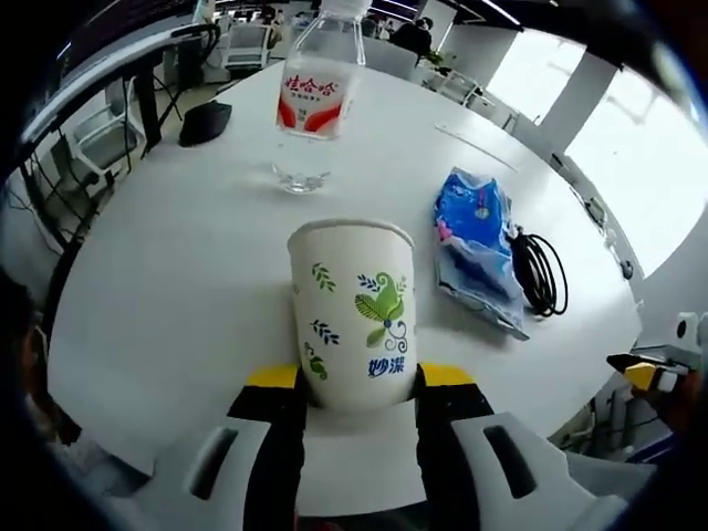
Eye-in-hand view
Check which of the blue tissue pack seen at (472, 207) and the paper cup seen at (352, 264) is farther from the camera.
blue tissue pack
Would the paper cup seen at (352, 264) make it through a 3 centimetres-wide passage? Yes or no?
No.
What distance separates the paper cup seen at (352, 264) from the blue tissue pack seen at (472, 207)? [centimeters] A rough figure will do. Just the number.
20
